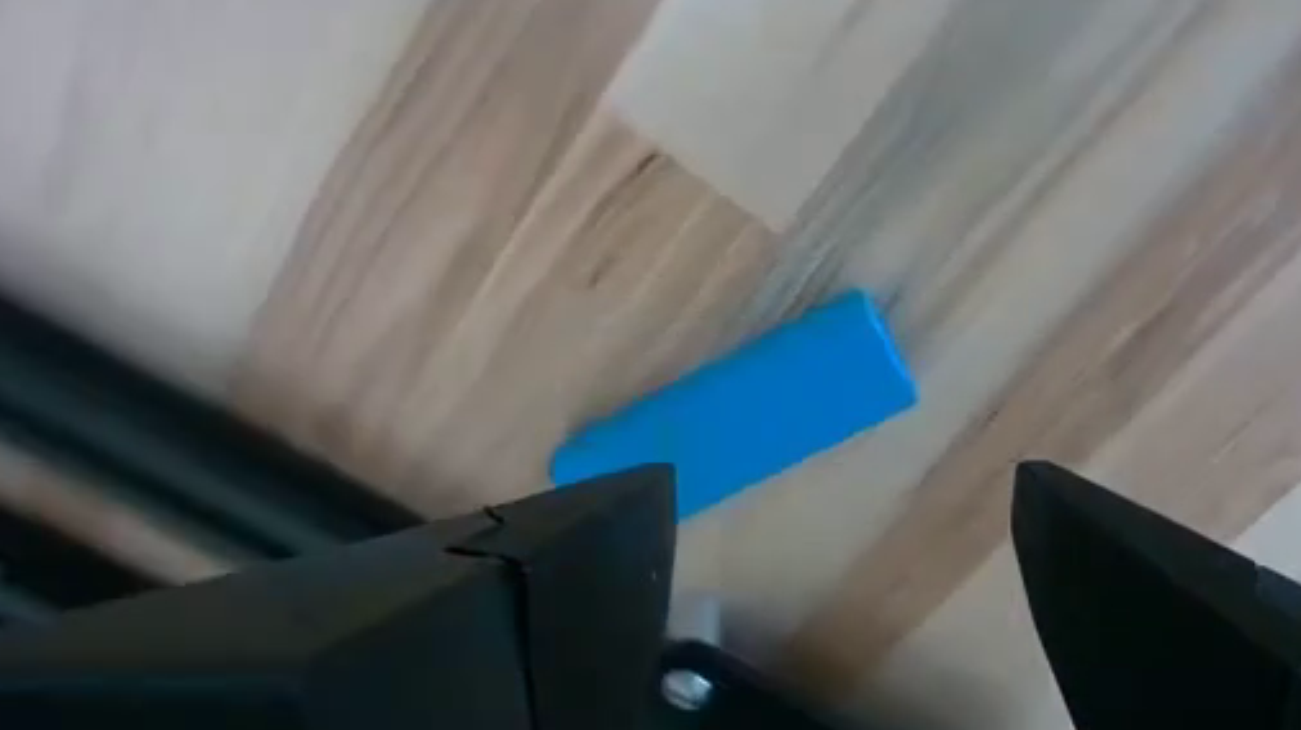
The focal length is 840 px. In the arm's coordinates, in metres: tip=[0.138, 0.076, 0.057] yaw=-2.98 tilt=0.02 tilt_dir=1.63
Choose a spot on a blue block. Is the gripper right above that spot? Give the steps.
Blue block: pixel (739, 412)
Where the gripper would land: (821, 339)
Offset right in the picture ≈ -0.017 m
Offset up in the picture ≈ -0.017 m
Picture right, in the arm's axes = (cos(yaw), sin(yaw)) = (cos(-2.98), sin(-2.98)) = (-0.987, -0.161)
Picture up, in the arm's axes = (-sin(yaw), cos(yaw)) = (0.161, -0.987)
Move = offset right × picture right + offset up × picture up = -0.017 × (-0.987, -0.161) + (-0.017) × (0.161, -0.987) = (0.014, 0.020) m
Goal = tip + move = (0.138, 0.076) + (0.014, 0.020) = (0.152, 0.096) m
Length of the move = √(0.014² + 0.020²) = 0.024 m
Lined up (within 0.02 m)? 0.024 ≥ 0.02, so no
